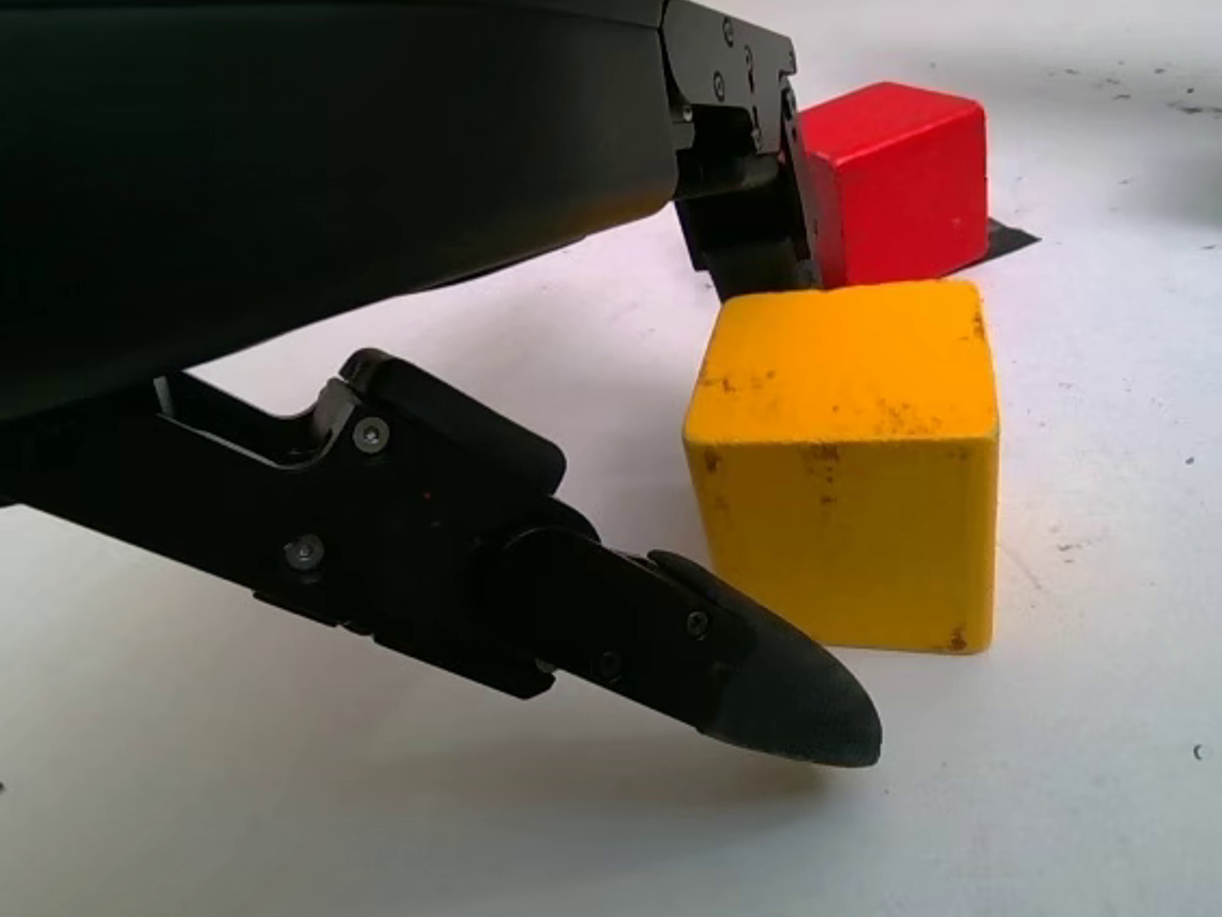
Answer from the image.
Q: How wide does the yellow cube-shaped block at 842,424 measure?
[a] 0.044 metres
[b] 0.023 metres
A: a
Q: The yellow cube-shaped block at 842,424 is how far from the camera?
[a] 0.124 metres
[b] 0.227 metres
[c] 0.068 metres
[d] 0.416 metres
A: a
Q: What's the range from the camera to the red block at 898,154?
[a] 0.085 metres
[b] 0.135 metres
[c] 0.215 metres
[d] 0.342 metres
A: c
